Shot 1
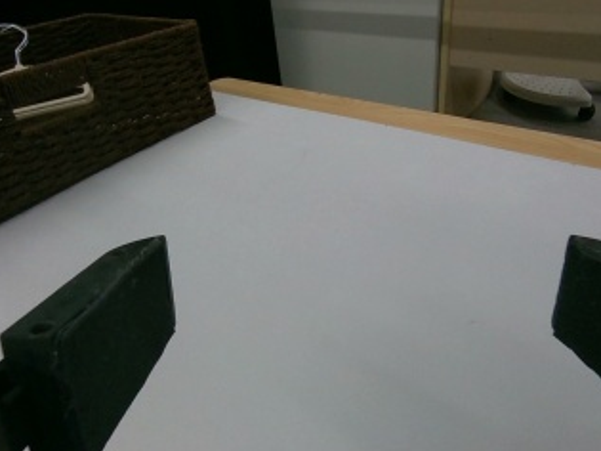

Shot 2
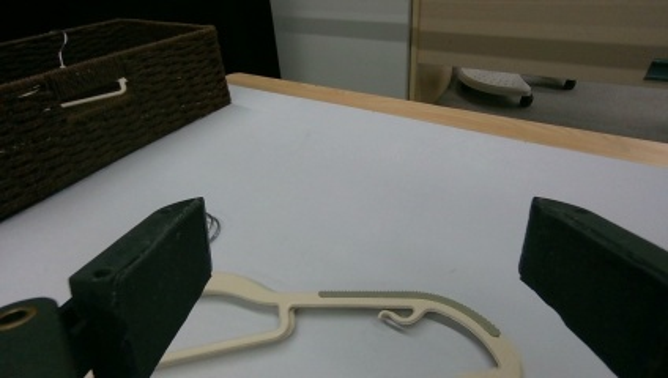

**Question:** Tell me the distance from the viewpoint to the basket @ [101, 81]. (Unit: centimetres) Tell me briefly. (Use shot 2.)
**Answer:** The depth is 39.8 cm.

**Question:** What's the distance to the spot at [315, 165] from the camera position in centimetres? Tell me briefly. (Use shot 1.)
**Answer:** The camera is 43.1 cm from the spot at [315, 165].

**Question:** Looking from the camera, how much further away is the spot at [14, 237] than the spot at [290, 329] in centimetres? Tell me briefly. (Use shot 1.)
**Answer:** The spot at [14, 237] is 13.4 cm farther back.

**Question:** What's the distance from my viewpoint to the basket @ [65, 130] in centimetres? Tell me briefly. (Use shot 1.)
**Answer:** Close to 43.9 cm.

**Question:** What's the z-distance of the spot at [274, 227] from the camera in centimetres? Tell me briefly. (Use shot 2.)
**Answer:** Depth: 31.9 cm.

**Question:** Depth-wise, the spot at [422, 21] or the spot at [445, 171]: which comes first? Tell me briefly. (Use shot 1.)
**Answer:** the spot at [445, 171]

